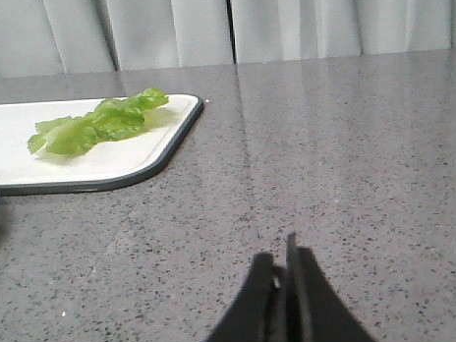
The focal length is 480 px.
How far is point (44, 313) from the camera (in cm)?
25.7
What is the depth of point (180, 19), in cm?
75.1
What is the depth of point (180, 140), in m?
0.468
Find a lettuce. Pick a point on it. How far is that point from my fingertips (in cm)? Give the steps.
Where the fingertips would meet: pixel (287, 288), depth: about 11.7 cm
Lettuce: pixel (117, 120), depth: about 48.0 cm
Ahead = object depth - fingertip depth = 48.0 - 11.7 = 36.3 cm
Right of the fingertips: about -15.9 cm
Down from the fingertips: about -6.7 cm
Straight-line distance = sqrt(ahead^2 + right^2 + down^2) = sqrt(36.3^2 + (-15.9)^2 + (-6.7)^2) = 40.2 cm
